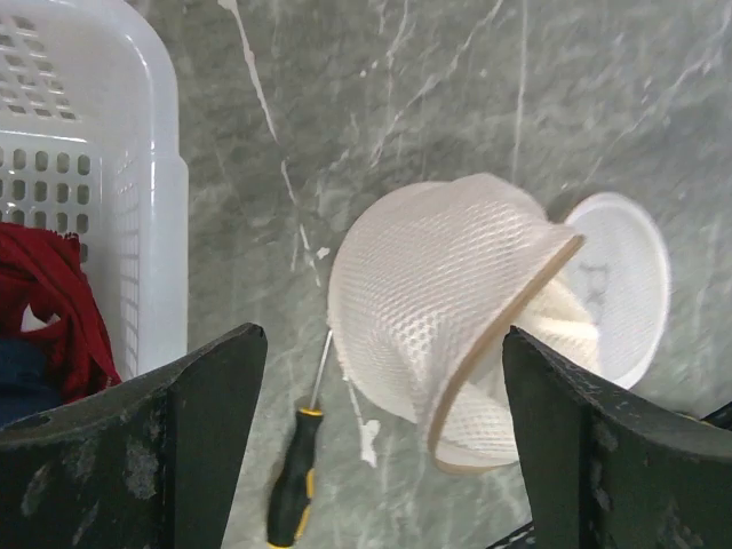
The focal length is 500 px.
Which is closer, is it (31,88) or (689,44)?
(31,88)

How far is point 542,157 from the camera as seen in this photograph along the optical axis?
1.233 feet

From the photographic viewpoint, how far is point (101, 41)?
0.20 meters

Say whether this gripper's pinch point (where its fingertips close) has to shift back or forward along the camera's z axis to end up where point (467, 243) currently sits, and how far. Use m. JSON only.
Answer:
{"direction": "forward", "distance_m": 0.086}

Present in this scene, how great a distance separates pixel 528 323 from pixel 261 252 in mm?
175

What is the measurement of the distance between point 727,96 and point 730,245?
0.14m

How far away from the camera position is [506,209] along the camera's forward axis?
0.24 meters

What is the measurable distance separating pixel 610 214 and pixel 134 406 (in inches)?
15.60

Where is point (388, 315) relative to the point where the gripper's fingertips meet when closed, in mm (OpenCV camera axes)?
(6, 1, 88)

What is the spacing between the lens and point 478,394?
259 mm

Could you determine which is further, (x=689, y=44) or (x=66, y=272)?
(x=689, y=44)

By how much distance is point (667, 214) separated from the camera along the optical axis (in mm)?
418

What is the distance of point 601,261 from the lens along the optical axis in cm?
39.3

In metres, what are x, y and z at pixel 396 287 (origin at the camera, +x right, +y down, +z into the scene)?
(0.015, 0.007, 0.245)

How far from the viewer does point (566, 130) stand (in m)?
0.38

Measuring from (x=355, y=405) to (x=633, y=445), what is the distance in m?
0.28

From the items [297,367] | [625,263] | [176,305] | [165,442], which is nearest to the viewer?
[165,442]

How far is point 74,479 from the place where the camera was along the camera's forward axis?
6.6 centimetres

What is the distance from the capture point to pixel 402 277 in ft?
0.81

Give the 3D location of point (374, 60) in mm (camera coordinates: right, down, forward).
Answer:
(6, -144, 331)

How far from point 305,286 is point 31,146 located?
164 millimetres

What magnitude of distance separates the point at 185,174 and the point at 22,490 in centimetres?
15.9

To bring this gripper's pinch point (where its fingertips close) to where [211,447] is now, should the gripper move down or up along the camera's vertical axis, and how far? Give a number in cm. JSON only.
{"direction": "down", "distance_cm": 2.0}

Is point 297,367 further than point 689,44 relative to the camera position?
No

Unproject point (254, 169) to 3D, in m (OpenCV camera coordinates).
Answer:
(-0.068, -0.064, 0.310)

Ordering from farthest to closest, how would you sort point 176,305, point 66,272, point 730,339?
point 730,339 > point 66,272 > point 176,305

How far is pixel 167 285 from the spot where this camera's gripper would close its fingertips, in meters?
0.10
